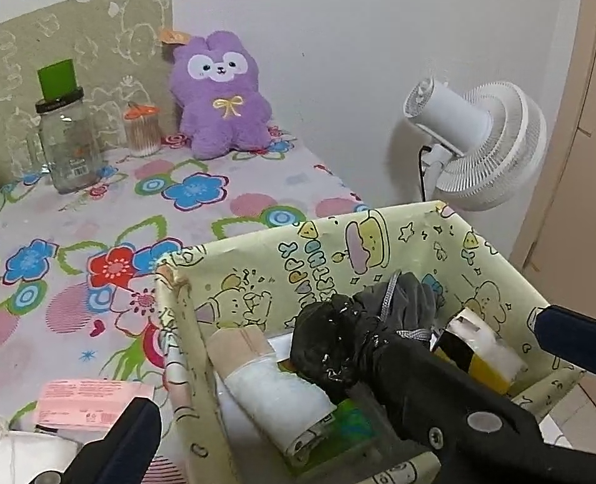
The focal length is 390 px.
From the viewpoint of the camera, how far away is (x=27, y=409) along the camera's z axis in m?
0.218

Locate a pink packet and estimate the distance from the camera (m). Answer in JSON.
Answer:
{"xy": [85, 401], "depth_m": 0.220}

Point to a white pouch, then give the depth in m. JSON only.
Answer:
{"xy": [10, 456], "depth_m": 0.164}

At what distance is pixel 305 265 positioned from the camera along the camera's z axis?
237 millimetres

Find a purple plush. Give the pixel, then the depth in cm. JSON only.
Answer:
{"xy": [222, 96], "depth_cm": 52.4}

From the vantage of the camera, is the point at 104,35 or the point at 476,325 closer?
the point at 476,325

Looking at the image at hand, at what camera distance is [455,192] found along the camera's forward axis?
0.702 meters

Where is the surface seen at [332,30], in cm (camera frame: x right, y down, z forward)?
(6.3, -40.2, 64.8)

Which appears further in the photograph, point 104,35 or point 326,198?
point 104,35

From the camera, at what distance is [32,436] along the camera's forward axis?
182mm

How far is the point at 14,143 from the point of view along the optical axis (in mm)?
520

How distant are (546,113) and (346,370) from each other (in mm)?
1143

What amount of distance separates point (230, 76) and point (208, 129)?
0.090 meters

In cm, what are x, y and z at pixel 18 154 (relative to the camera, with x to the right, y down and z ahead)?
(-48.4, -17.4, 53.3)

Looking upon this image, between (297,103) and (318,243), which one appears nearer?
(318,243)

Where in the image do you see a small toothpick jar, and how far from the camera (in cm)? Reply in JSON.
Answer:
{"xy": [140, 130], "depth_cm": 54.3}

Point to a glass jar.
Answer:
(65,143)

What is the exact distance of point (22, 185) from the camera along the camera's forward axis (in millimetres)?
524

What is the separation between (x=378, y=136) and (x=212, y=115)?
0.430m

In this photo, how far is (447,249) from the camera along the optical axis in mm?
251

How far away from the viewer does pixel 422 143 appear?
2.898ft

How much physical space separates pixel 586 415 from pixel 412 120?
1.104 metres
